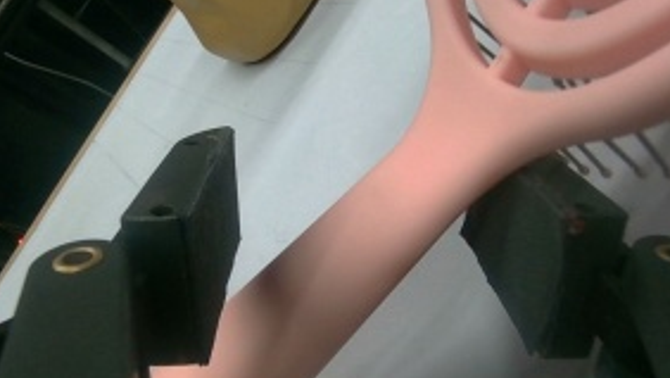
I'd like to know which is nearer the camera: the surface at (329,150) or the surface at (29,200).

surface at (329,150)

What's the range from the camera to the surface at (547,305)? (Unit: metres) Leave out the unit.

0.073

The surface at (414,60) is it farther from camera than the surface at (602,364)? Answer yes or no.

yes

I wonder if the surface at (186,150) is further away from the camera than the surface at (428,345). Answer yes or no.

no

